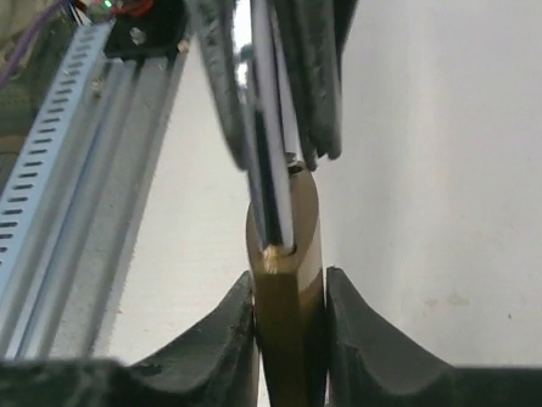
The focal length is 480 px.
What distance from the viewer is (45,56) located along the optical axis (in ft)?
1.54

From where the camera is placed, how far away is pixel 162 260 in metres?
0.31

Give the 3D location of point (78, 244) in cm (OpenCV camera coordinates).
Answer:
(-13.3, 2.9, 33.6)

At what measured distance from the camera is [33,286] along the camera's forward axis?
1.069 ft

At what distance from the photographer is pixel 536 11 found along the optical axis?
343 mm

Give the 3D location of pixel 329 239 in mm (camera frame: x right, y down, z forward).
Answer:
(36, 22, 288)

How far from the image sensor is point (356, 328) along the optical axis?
0.309ft

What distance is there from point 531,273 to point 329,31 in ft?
0.72

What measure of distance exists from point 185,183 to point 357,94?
0.14 metres

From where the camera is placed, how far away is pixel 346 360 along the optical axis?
8.9 centimetres

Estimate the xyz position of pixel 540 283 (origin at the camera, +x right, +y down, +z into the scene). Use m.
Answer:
(0.144, 0.043, 0.242)

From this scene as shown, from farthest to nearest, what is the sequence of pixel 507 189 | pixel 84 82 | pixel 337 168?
pixel 84 82 → pixel 337 168 → pixel 507 189

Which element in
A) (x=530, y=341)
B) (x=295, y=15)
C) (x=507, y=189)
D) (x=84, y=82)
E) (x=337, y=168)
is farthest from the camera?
(x=84, y=82)

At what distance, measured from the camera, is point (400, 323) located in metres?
0.25

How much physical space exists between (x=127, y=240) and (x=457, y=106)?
0.24 m

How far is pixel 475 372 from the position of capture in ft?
0.11

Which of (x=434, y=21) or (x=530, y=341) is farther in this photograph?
(x=434, y=21)

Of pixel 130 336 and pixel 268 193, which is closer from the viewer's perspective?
pixel 268 193

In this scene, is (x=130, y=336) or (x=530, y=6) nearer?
(x=130, y=336)

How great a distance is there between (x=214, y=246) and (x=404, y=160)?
0.441 feet

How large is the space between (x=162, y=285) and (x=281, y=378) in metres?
0.20

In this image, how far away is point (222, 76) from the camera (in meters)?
0.09

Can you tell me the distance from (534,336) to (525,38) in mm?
218
